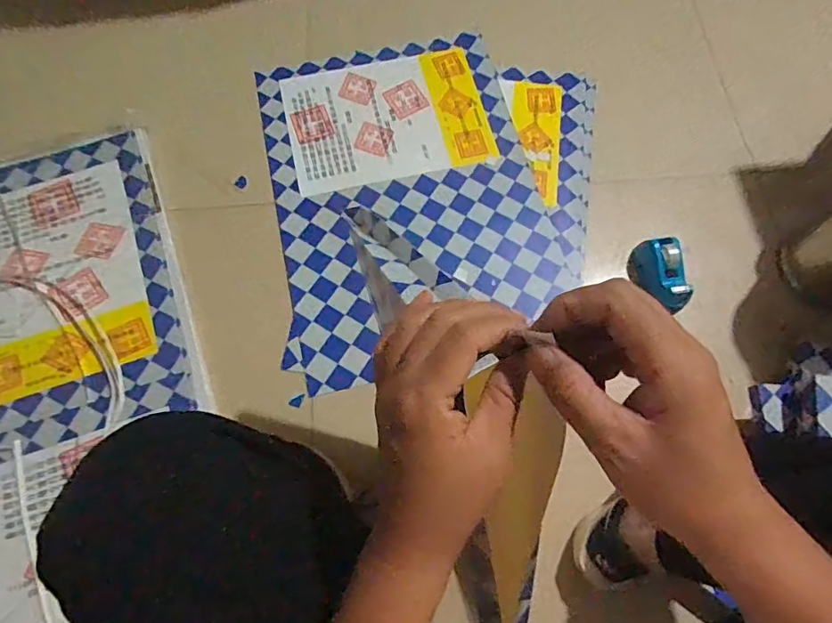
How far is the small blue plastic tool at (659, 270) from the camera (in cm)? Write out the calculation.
Edge pixels: (651, 239), (672, 314)
Real span across the line of sight ≈ 12.3 cm
Span in the image = √((672 − 651)² + (314 − 239)²) = 78 px
Focal length ≈ 520 px
Depth = focal length × real span / span in the image = 520 × 12.3 / 78 = 82.0 cm
